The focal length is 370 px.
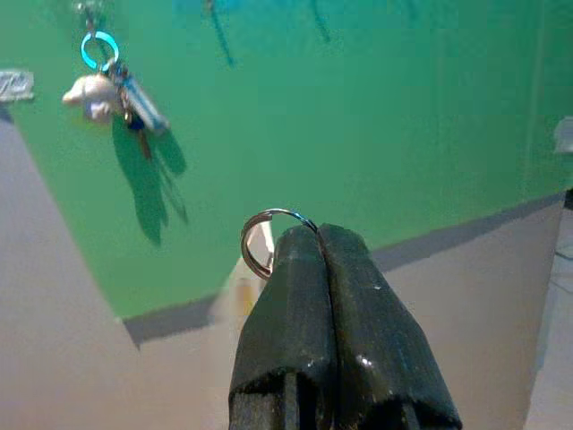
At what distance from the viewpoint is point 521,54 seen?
380mm

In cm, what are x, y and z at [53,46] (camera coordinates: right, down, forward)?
(-18.9, -13.5, 29.0)

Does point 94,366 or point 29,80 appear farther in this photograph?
point 94,366

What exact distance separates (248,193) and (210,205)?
1.62 inches

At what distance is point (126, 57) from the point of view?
0.998 ft

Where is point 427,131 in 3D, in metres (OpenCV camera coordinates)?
(0.151, -0.091, 0.396)

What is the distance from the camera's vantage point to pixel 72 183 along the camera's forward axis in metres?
0.343

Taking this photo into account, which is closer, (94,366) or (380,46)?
(380,46)

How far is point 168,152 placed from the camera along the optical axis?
13.72 inches

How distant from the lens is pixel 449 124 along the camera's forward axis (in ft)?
1.304

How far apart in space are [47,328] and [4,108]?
0.253 m

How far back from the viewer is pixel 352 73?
353mm

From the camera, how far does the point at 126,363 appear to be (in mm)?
467

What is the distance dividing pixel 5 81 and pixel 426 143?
1.307 ft

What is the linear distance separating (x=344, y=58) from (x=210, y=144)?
0.499 feet

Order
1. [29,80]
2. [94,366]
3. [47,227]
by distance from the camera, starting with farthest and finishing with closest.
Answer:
[94,366] → [47,227] → [29,80]

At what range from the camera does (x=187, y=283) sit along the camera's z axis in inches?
16.48
